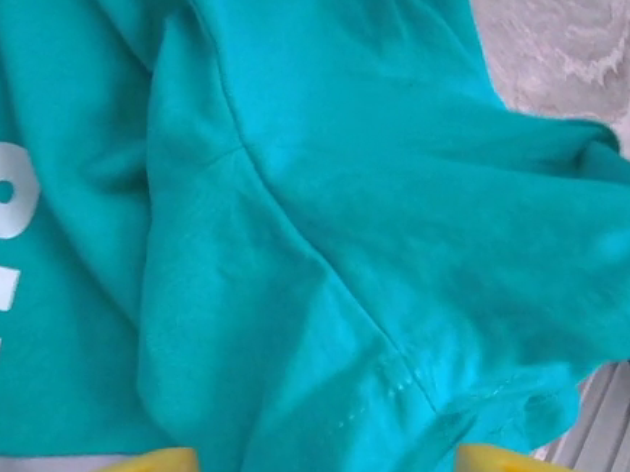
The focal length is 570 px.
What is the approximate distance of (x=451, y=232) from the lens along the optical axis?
13.2 centimetres

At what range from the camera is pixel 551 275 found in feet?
0.400

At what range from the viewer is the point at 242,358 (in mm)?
139

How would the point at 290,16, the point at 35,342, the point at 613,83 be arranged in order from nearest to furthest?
the point at 35,342, the point at 290,16, the point at 613,83

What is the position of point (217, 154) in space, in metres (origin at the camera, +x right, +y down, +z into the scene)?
(-0.024, -0.020, 0.144)

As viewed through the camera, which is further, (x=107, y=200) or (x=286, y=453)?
(x=107, y=200)

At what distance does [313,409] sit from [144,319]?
0.152ft

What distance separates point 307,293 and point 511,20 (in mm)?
273

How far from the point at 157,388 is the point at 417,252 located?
0.071m

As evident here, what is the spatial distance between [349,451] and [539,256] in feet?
0.198

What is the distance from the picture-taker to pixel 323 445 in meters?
0.129

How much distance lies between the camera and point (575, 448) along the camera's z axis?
286 millimetres

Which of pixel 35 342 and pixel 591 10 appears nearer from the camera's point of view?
pixel 35 342

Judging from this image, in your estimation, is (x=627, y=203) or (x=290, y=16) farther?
(x=290, y=16)

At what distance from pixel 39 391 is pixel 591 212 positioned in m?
0.133

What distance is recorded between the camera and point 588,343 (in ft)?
0.390

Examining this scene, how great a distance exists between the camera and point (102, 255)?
15.0 centimetres

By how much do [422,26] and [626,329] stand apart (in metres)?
0.182

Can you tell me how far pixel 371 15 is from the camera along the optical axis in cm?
24.1

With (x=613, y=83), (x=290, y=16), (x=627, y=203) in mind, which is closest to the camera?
(x=627, y=203)

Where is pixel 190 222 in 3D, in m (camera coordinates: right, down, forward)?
(-0.031, -0.003, 0.142)

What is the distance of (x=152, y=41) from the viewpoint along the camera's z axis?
16.7 centimetres

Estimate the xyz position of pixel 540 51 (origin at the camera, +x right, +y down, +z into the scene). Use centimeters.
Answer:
(13.9, -11.3, 35.3)
